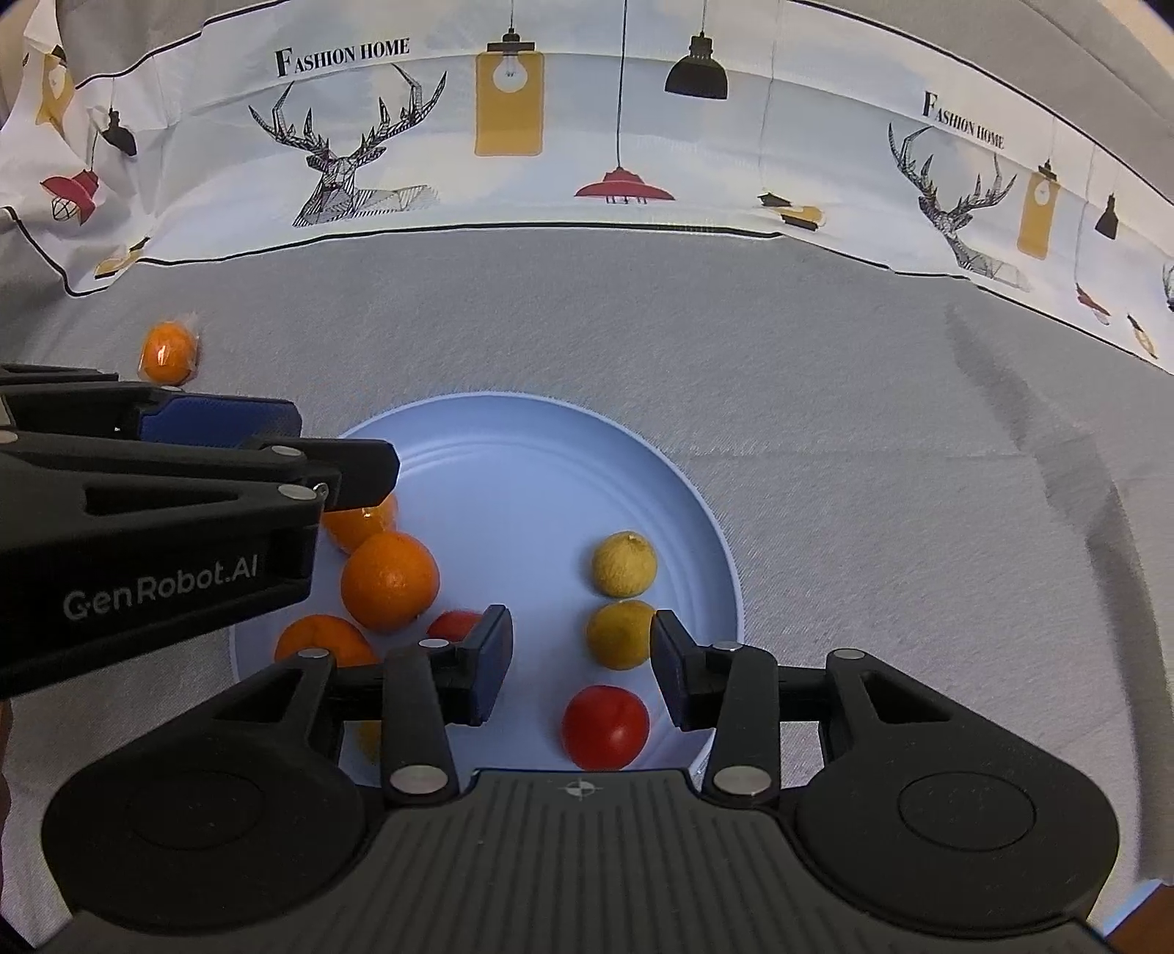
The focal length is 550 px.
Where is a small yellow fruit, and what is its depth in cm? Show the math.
Position in the image: (625, 558)
Edge pixels: (591, 564), (657, 564)
Apparent size = 657 - 591 = 66 px
Physical size ≈ 2.5 cm
Depth = focal length × physical size / apparent size = 550 × 2.5 / 66 = 20.8 cm
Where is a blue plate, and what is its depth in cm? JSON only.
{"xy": [511, 488], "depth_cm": 24.3}
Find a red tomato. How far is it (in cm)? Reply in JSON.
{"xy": [605, 720], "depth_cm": 16.9}
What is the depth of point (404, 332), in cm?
30.2
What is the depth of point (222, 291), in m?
0.317
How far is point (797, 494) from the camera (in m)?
0.259
